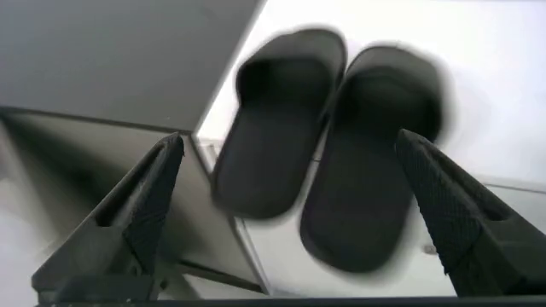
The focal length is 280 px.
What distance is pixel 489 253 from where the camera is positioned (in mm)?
72

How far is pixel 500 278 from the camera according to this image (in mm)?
69

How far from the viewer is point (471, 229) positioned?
0.08 meters

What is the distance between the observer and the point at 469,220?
7.9 centimetres

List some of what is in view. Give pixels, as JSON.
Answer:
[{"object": "black slippers", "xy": [342, 146]}]
